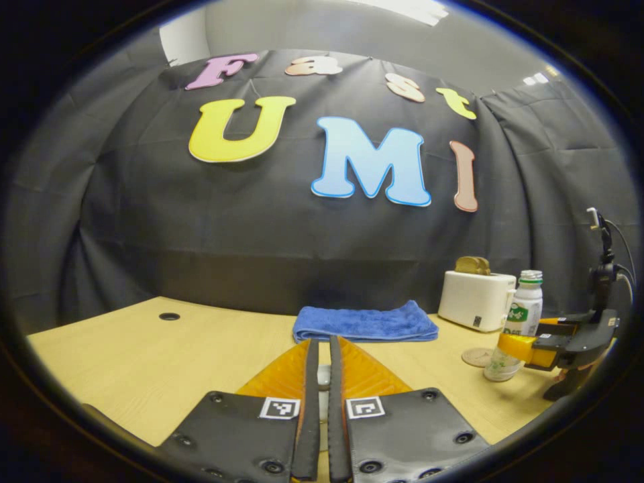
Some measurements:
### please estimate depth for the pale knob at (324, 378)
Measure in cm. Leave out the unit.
7.8

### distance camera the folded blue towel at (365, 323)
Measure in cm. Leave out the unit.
47.1

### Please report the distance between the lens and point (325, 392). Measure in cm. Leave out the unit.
6.5

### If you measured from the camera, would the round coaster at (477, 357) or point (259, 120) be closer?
round coaster at (477, 357)

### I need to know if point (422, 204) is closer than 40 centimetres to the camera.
no

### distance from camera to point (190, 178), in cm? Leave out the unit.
55.3

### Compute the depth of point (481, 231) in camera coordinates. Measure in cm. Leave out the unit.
65.1

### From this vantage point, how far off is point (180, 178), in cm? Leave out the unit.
54.7

